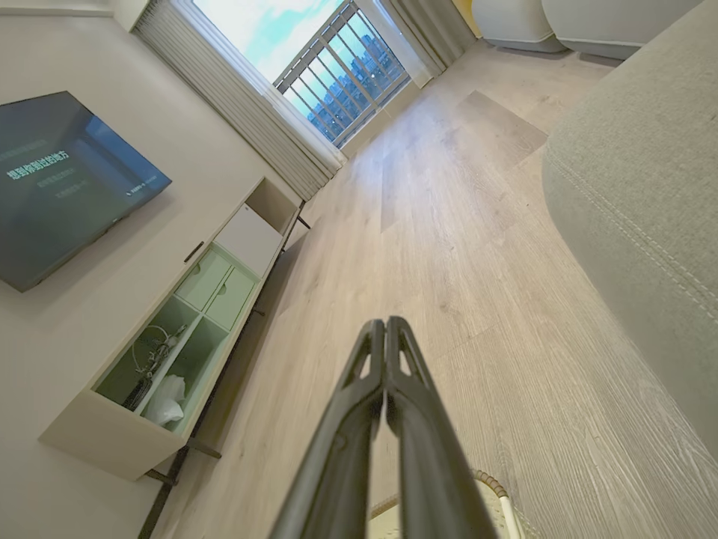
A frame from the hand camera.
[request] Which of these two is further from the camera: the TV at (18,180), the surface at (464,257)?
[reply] TV at (18,180)
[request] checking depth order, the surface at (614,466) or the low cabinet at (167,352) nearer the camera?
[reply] surface at (614,466)
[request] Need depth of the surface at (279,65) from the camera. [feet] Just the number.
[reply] 12.1
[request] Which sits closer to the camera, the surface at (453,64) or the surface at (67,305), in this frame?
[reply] surface at (67,305)
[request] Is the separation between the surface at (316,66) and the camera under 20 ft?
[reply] yes
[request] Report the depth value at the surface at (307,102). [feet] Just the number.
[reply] 12.6
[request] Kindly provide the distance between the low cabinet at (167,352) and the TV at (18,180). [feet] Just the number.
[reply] 3.4
